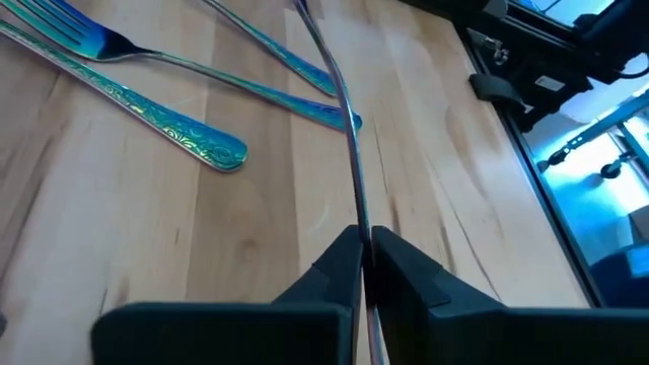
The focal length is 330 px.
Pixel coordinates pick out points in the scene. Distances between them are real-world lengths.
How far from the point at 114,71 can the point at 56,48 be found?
0.082 feet

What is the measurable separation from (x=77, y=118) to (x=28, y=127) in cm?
1.7

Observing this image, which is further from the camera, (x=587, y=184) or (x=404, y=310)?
(x=587, y=184)

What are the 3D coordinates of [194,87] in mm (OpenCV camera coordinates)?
(-71, -52, 173)

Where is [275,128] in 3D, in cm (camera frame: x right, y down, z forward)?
(-2.9, -3.2, 18.1)

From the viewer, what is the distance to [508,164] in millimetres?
250

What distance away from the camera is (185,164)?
5.94 inches

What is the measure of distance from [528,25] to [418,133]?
26.7 cm

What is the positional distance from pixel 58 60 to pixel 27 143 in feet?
0.139

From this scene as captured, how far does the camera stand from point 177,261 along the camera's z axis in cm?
12.9

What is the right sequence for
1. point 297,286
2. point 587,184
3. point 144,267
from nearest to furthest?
point 297,286 → point 144,267 → point 587,184

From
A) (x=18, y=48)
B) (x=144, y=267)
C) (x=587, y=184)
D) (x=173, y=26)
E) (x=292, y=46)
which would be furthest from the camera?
(x=587, y=184)

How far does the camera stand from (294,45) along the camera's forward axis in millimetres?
219

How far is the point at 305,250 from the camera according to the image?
0.501 feet

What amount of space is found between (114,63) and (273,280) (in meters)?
0.132

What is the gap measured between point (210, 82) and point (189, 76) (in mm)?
11

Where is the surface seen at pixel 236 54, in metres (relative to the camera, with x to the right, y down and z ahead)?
(-0.054, -0.078, 0.195)

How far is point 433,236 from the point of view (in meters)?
0.189

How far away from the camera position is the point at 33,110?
0.450ft

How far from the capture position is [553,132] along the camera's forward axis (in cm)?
229.8

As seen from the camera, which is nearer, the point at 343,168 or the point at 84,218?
the point at 84,218

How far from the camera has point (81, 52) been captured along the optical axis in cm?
15.3

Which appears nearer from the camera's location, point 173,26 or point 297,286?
point 297,286
